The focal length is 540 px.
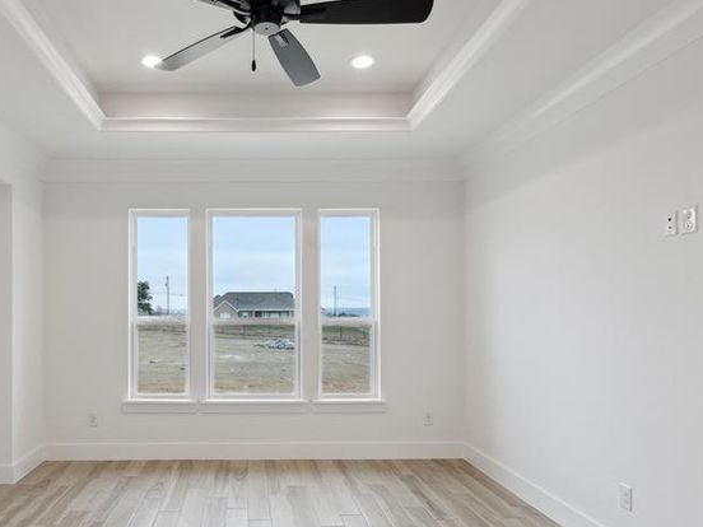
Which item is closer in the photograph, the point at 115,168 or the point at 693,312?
the point at 693,312

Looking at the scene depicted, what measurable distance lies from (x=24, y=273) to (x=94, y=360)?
3.09 ft

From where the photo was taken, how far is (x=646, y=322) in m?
2.93

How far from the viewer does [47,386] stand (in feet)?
14.0

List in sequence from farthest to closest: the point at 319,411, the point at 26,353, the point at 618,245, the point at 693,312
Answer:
the point at 319,411, the point at 26,353, the point at 618,245, the point at 693,312

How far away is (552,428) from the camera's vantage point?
3.65m

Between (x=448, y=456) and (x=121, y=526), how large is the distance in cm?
290

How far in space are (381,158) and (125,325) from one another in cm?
265

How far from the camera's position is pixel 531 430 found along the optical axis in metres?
3.88

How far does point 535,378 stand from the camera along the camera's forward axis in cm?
387

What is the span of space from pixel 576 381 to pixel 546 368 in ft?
1.03

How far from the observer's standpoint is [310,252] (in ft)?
16.0

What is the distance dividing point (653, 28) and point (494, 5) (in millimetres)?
712

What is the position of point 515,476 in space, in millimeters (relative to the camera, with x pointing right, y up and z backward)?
(1149, -1544, -4019)

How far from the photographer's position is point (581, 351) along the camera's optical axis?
341 cm

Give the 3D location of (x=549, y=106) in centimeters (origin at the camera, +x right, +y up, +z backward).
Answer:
(118, 95, -368)

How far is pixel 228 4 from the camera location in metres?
2.11

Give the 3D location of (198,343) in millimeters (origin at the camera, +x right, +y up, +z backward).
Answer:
(-1374, -713, -4644)

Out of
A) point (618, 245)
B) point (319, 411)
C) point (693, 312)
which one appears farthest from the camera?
point (319, 411)

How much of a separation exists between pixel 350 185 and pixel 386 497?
8.59 feet

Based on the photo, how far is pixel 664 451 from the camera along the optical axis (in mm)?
2766

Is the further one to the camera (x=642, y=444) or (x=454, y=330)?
(x=454, y=330)

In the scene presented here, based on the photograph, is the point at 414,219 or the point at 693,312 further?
the point at 414,219
